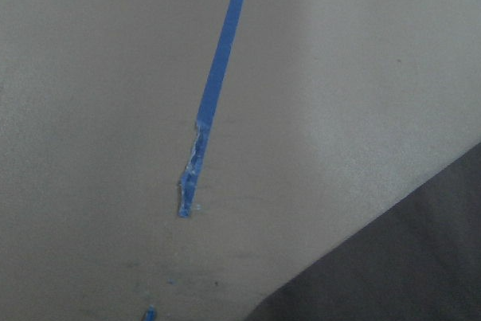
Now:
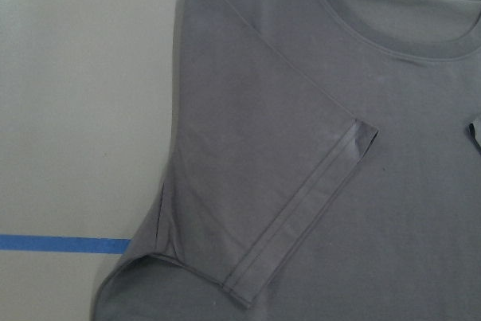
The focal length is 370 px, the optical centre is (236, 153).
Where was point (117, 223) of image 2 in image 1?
out of view
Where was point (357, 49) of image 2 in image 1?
out of view
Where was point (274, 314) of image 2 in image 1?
out of view
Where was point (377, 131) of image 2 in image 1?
out of view
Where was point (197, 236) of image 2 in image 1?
out of view
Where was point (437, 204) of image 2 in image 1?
out of view
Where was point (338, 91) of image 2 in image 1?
out of view
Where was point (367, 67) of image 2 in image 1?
out of view
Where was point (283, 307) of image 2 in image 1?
out of view
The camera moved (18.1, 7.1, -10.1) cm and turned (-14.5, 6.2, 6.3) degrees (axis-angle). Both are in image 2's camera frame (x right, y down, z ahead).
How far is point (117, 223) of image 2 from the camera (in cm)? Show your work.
Match in image 1: out of view, so can't triangulate
Depth ~ 26.3 cm
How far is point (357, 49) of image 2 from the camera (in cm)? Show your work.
Match in image 1: out of view, so can't triangulate
Depth ~ 33.5 cm
